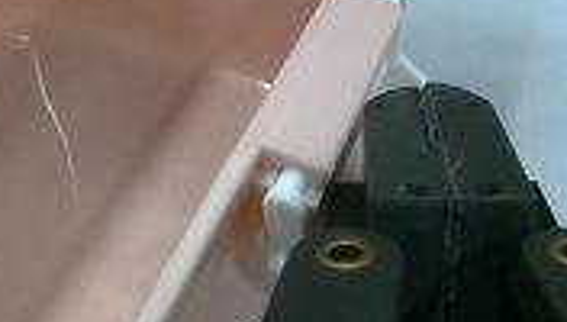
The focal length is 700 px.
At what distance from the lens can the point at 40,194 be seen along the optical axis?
235 mm

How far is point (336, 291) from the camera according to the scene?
71mm

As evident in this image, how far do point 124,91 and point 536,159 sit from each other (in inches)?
5.94

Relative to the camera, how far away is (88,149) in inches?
9.68

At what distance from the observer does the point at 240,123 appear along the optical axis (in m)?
0.251

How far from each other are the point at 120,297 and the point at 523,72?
6.76 inches

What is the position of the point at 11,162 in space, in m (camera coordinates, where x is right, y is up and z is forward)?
(-0.088, 0.000, 0.242)

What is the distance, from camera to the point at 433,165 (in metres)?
0.092

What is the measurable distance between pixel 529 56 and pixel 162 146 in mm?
149

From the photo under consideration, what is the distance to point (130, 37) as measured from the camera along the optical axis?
270 millimetres

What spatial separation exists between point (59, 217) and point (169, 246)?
3.6 cm

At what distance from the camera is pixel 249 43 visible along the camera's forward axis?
24.9 cm

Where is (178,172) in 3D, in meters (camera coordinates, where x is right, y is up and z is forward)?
(-0.034, -0.004, 0.240)

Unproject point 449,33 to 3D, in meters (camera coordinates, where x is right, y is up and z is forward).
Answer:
(0.069, 0.053, 0.283)

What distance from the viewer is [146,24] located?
10.31 inches

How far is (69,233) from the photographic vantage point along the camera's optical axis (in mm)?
226

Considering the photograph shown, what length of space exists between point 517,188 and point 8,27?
236 millimetres
